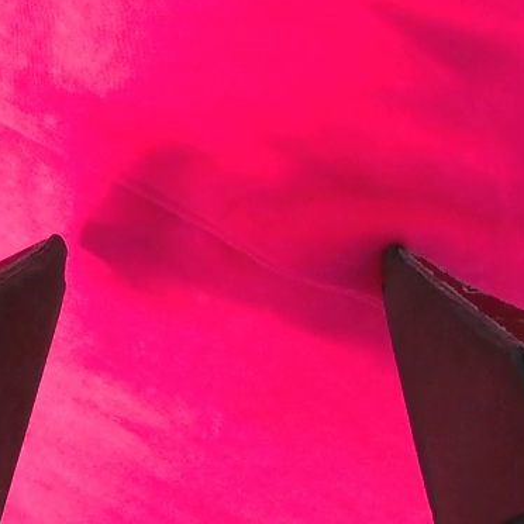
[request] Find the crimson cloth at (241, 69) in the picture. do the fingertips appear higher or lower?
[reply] lower
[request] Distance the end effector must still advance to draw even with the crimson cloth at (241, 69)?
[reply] 2.6 centimeters
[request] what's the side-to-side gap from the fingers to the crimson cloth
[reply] right 0.5 centimeters
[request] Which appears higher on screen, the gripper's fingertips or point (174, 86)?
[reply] point (174, 86)
